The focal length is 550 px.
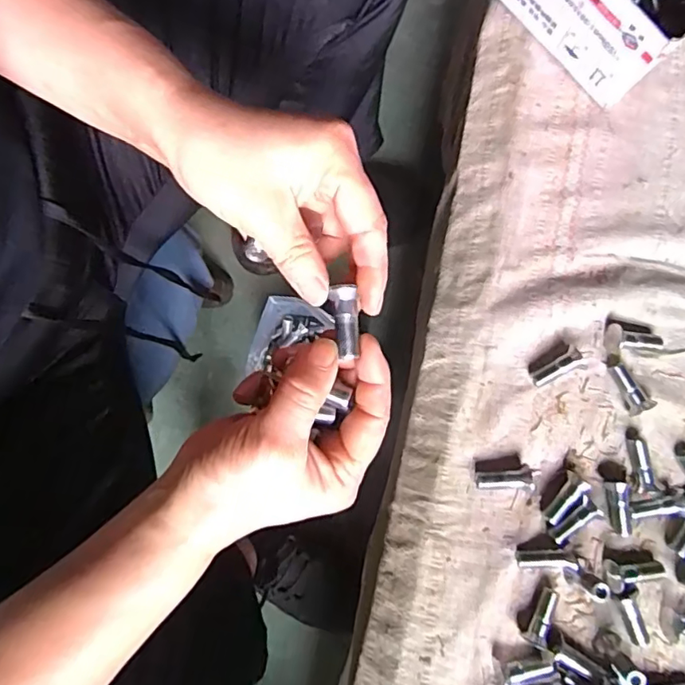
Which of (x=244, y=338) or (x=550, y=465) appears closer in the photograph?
(x=550, y=465)

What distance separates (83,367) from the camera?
0.407m

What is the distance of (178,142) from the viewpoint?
9.02 inches

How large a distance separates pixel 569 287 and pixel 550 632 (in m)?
0.226

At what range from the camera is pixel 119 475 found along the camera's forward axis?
1.263ft

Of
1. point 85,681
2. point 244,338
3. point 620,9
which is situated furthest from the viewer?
point 244,338

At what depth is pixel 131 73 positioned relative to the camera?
0.229 meters

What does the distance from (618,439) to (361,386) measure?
21.5 cm

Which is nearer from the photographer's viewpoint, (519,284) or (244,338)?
(519,284)

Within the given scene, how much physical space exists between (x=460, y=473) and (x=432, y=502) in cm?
2.8

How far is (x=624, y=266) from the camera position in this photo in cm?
39.0

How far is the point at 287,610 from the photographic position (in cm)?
63.1

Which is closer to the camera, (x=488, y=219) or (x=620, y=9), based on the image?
(x=620, y=9)

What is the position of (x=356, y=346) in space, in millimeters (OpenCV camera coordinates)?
(7, 1, 260)

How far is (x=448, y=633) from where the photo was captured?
36.6 centimetres

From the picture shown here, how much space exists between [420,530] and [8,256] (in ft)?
0.994

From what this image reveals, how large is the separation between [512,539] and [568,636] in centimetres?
7.0

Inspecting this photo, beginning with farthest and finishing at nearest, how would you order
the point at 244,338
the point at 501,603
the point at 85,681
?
the point at 244,338 → the point at 501,603 → the point at 85,681

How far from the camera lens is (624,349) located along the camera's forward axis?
376 millimetres

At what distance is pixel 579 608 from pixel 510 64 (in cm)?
38.3

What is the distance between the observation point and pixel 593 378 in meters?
0.381

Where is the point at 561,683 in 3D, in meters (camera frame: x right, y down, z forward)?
(0.139, 0.216, 0.359)

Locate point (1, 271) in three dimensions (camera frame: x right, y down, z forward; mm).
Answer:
(-183, -39, 294)
